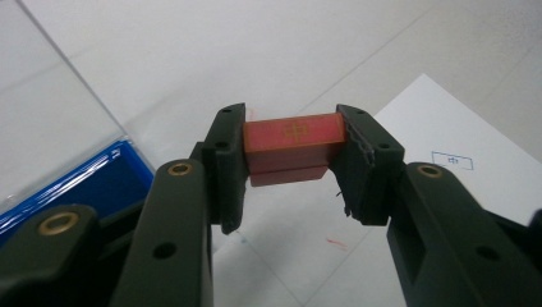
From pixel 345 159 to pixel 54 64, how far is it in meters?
0.233

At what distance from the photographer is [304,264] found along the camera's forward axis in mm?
167

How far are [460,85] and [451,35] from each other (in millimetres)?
58

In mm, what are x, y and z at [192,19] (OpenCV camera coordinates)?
(-68, -116, 240)

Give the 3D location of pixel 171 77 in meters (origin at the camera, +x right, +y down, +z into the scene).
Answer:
(-0.077, -0.059, 0.214)

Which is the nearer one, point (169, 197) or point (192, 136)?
point (169, 197)

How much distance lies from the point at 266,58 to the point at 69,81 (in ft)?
0.494

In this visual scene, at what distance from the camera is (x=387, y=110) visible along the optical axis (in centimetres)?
21.6

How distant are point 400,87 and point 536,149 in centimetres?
11.2

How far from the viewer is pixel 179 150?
19.0 cm

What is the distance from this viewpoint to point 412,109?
0.716 ft

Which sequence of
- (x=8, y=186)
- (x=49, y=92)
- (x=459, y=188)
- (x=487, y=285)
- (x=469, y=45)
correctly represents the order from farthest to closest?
(x=469, y=45) → (x=49, y=92) → (x=8, y=186) → (x=459, y=188) → (x=487, y=285)

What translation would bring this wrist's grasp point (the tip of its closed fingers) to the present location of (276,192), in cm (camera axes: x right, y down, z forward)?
(-0.1, 3.0, 7.6)

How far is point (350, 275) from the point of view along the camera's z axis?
0.543ft

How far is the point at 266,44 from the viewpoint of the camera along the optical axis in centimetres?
23.5

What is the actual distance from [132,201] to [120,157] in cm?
2.9

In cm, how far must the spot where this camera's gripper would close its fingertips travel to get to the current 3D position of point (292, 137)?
1.0

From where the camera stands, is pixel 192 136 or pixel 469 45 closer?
pixel 192 136

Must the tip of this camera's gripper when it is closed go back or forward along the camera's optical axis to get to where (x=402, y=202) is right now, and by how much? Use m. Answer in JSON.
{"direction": "back", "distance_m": 0.028}

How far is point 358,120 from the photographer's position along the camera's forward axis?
0.097 metres

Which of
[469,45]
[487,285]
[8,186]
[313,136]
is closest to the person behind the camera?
[487,285]

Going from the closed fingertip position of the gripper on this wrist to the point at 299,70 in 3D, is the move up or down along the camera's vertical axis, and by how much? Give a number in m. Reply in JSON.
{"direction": "up", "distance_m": 0.063}

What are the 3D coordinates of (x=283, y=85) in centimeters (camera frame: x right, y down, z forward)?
(0.9, -5.4, 21.9)

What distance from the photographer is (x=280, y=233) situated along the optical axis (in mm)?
173

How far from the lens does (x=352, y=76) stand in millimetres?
228

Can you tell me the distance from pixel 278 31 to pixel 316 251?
18.3 cm

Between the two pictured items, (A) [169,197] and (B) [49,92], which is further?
(B) [49,92]
